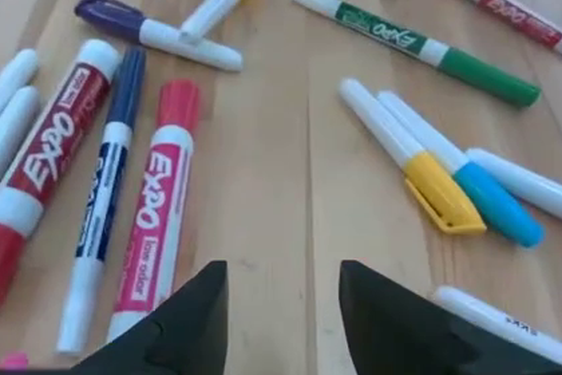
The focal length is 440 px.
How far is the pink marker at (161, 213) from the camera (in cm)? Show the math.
Physical span ~ 1.6 cm
Opposite edges: (136, 208), (180, 218)
Span in pixels = sqrt((180 - 136)**2 + (218 - 208)**2) = 45 px
Depth = focal length * physical span / span in pixels = 440 * 1.6 / 45 = 15.6 cm
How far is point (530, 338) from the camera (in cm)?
13.9
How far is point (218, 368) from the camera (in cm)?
8.9
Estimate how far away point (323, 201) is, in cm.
17.4
